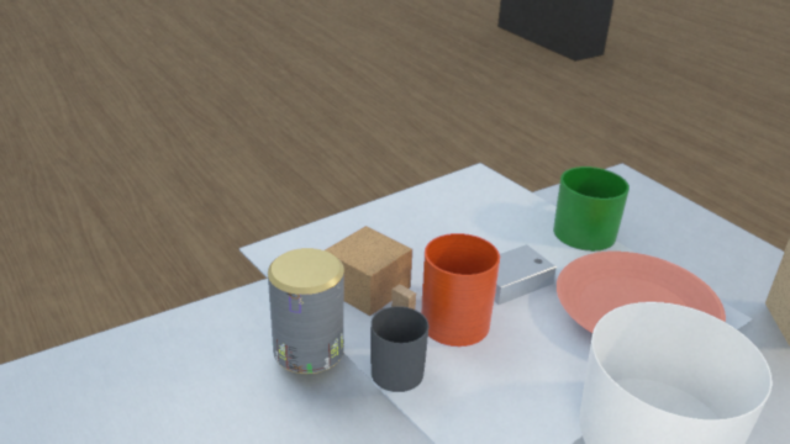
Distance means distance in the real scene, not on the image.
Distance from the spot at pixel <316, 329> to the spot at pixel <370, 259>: 13.5 centimetres
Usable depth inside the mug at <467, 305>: 9.1 centimetres
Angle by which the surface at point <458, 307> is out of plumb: 1°
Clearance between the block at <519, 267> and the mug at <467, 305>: 1.4 centimetres
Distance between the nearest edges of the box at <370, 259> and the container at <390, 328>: 6.5 centimetres
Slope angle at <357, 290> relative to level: 90°
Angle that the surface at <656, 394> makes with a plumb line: 90°
